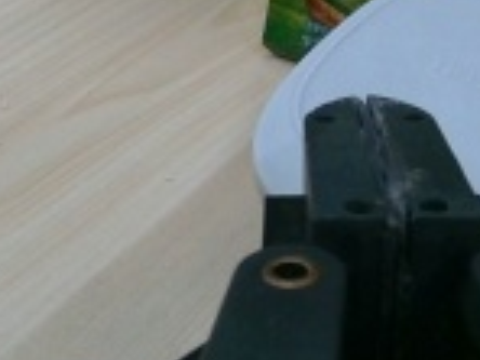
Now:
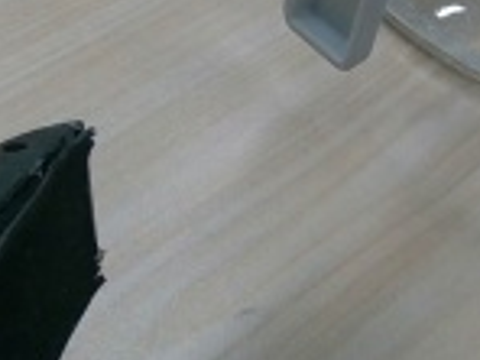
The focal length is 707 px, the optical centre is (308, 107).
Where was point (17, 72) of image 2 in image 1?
out of view
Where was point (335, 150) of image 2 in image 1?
out of view
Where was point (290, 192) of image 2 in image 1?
out of view
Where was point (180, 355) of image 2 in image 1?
out of view
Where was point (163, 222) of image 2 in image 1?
out of view
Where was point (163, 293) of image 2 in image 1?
out of view
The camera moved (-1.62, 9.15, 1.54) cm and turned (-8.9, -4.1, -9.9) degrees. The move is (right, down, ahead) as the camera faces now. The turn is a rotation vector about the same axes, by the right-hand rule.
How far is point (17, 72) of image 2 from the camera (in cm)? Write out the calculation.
Match in image 1: out of view, so can't triangulate
Depth by eye ≈ 17.2 cm
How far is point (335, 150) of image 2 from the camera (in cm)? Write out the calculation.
Match in image 1: out of view, so can't triangulate
Depth by eye ≈ 16.9 cm
